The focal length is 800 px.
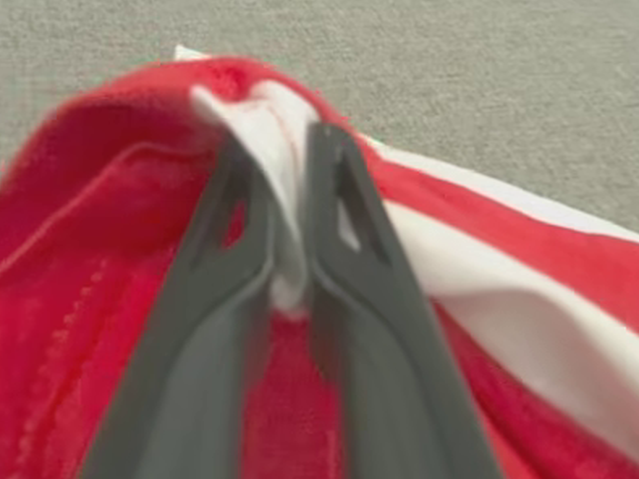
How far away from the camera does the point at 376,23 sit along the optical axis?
24.2cm

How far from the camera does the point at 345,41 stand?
0.755 feet

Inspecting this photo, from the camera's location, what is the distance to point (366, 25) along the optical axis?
24.1cm

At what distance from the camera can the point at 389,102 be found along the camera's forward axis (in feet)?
0.703

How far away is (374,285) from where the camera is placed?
81 mm

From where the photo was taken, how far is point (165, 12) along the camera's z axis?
0.713ft

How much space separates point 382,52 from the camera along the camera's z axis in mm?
231

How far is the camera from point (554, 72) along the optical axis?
0.816 ft

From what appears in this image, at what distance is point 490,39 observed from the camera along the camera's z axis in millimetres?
252

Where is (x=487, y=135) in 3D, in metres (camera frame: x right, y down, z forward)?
(0.045, -0.029, 0.216)
